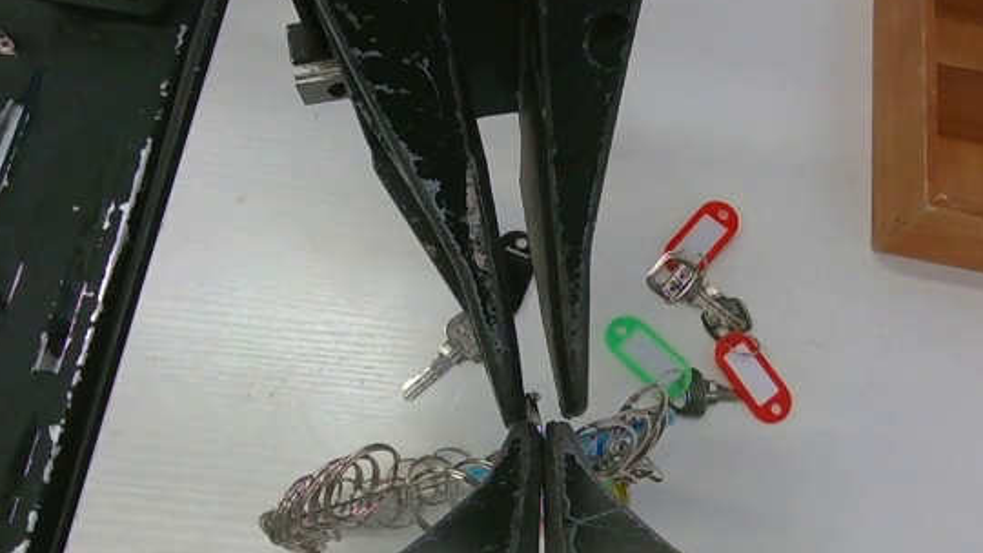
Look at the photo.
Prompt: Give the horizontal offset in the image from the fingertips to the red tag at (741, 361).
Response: right by 94 millimeters

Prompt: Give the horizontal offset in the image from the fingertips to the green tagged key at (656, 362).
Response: right by 52 millimeters

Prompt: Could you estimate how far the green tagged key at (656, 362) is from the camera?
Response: 342 millimeters

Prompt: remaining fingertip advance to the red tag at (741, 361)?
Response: 134 millimeters

